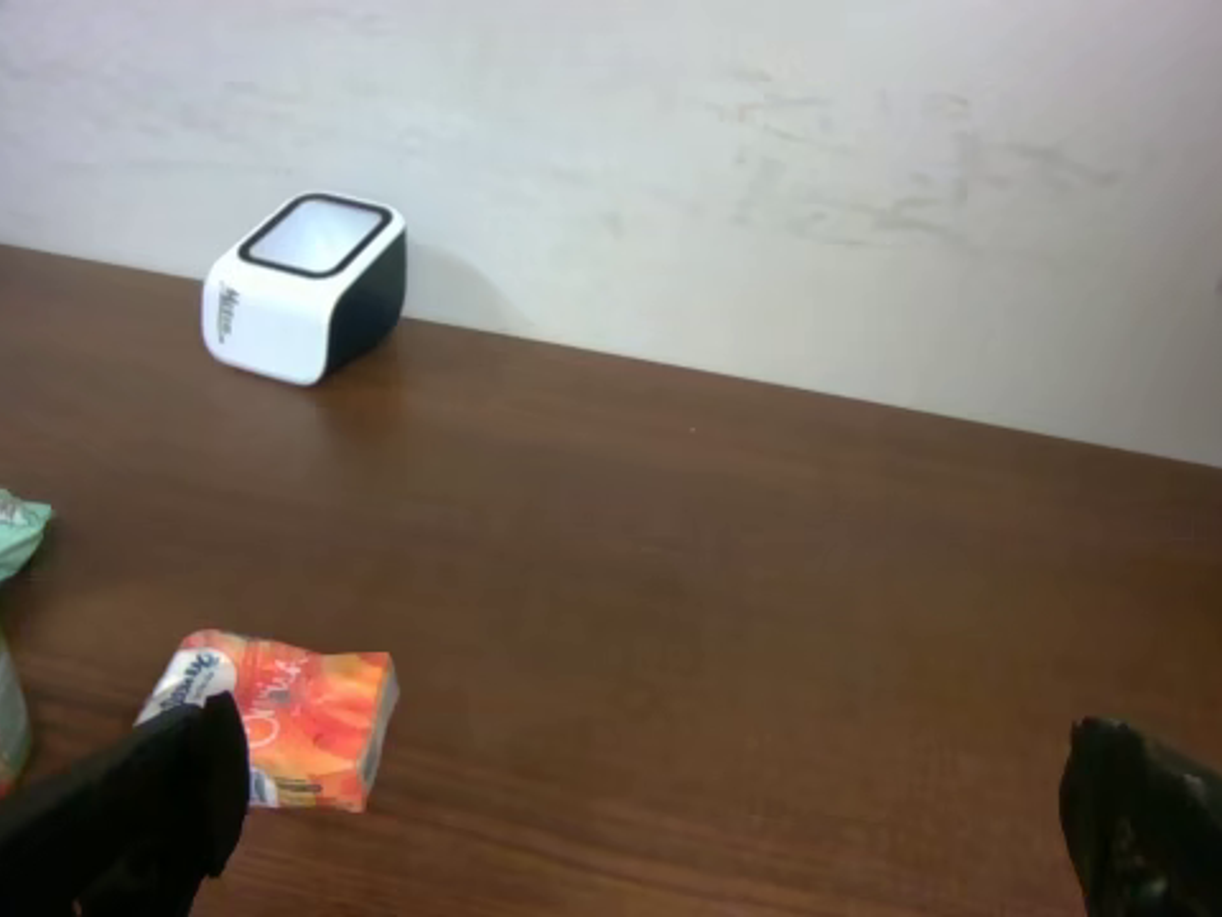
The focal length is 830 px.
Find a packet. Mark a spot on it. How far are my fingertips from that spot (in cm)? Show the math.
Where the fingertips would meet: at (632, 758), depth ≈ 9.5 cm
Packet: at (316, 699), depth ≈ 27.6 cm
Ahead = object depth − fingertip depth = 27.6 − 9.5 = 18.1 cm
Right of the fingertips ≈ -10.6 cm
Down from the fingertips ≈ 4.7 cm
Straight-line distance = √(ahead² + right² + down²) = √(18.1² + (-10.6)² + 4.7²) = 21.5 cm
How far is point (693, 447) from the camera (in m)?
0.522
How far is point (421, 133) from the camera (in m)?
0.575
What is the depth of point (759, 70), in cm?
53.0
